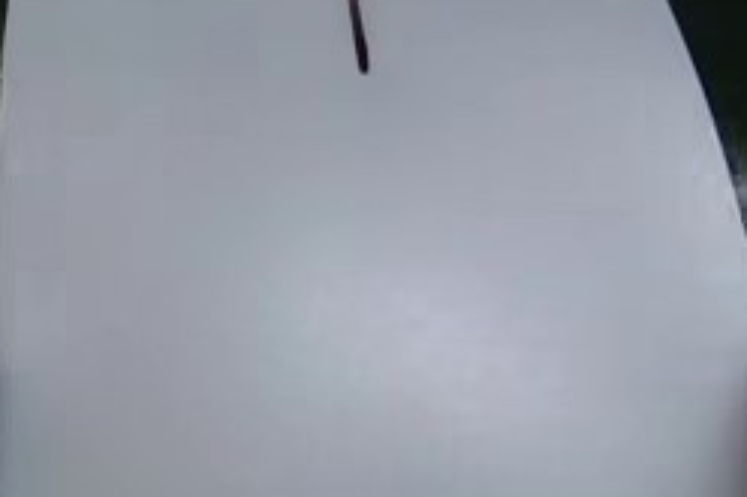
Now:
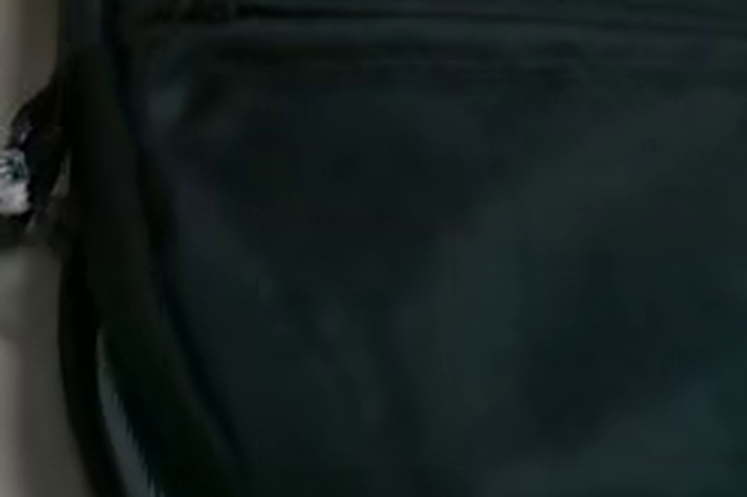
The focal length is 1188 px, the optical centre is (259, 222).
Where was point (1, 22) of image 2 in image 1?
out of view
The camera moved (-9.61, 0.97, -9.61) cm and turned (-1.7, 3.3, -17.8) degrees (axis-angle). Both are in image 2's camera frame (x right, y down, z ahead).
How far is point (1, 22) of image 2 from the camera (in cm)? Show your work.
Match in image 1: out of view, so can't triangulate
Estimated depth ≈ 22.2 cm
